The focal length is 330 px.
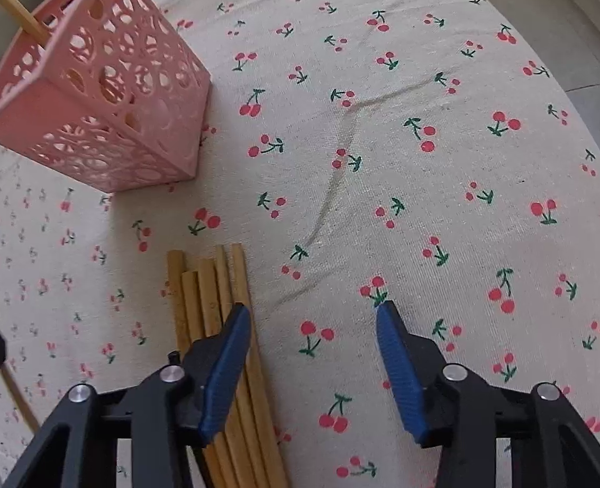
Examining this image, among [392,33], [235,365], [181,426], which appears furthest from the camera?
[392,33]

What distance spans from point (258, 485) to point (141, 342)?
0.094 meters

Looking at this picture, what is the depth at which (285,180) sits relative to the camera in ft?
0.482

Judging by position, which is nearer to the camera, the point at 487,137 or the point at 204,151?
the point at 487,137

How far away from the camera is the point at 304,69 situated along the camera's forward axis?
0.155 metres

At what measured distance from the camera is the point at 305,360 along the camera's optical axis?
0.433ft

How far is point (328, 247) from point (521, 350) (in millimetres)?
96

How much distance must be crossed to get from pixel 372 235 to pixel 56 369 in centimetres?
22.6

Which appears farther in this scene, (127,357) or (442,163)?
(127,357)

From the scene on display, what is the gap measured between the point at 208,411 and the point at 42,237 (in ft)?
0.717

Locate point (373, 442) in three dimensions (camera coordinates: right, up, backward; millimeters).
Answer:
(30, -85, -118)

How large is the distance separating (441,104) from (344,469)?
17.2 centimetres

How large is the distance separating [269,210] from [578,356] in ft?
0.522

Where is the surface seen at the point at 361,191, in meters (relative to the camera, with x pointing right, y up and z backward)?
(0.026, 0.022, -0.137)

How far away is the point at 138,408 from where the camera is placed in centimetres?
6.4

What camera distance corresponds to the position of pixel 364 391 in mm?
123

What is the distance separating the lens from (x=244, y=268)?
0.142m

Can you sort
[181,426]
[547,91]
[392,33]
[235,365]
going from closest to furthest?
[181,426]
[235,365]
[547,91]
[392,33]

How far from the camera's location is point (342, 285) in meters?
0.133

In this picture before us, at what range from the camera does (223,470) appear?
12.7 cm

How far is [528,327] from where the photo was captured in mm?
109

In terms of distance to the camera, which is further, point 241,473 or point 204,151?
point 204,151

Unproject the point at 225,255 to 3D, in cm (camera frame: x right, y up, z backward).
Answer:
(-3.4, -0.5, -14.7)
